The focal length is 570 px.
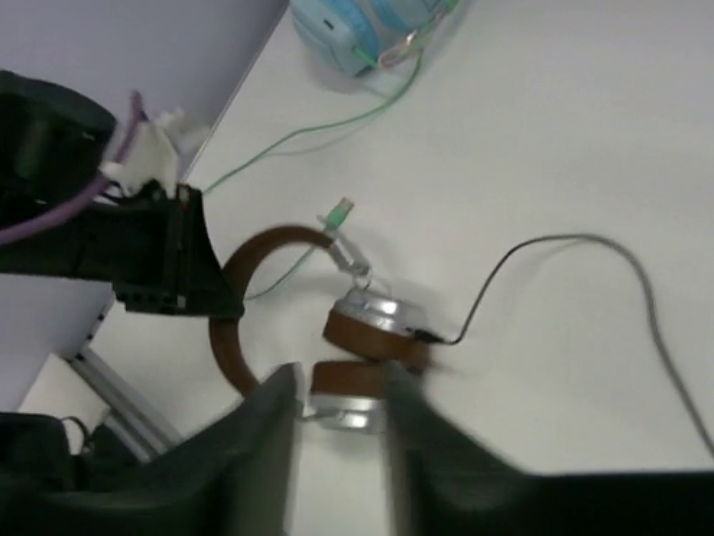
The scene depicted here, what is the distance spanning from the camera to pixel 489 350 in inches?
16.23

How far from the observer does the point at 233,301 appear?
472 millimetres

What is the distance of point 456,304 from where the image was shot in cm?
44.4

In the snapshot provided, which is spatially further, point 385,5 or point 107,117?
point 385,5

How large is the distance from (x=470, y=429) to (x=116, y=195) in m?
0.299

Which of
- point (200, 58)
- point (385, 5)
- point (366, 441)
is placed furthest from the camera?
point (200, 58)

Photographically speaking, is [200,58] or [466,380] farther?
[200,58]

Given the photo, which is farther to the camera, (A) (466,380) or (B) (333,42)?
(B) (333,42)

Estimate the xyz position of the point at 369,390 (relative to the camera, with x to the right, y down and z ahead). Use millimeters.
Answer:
(8, 84, 387)

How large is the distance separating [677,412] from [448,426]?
0.292 metres

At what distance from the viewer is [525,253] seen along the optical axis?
0.429 metres

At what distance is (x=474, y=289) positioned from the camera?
0.441 meters

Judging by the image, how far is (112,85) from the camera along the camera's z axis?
0.733 metres

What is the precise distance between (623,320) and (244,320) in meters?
0.355

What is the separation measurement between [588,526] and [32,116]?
36.0cm

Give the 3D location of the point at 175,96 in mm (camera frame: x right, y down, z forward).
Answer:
(-247, -234, 791)

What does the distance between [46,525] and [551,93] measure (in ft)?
1.659

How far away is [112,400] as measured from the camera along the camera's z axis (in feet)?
2.130

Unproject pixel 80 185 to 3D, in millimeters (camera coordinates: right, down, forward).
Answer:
(-167, -49, 346)

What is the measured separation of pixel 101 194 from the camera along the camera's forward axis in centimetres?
37.1

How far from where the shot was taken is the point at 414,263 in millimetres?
484

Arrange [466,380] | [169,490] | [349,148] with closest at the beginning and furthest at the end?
[169,490], [466,380], [349,148]
